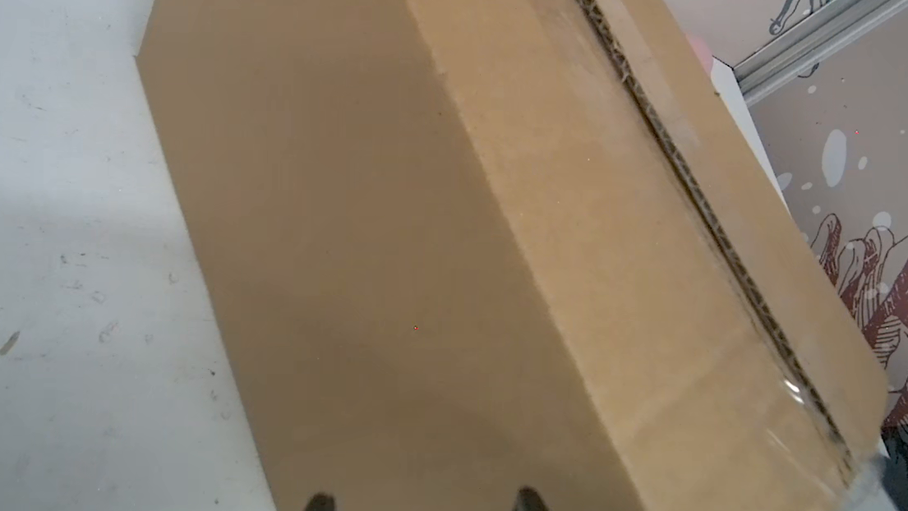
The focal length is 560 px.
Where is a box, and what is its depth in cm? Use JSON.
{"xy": [520, 289], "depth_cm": 10.9}
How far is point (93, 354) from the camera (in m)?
0.20
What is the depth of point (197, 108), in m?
0.21
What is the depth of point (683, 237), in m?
0.14
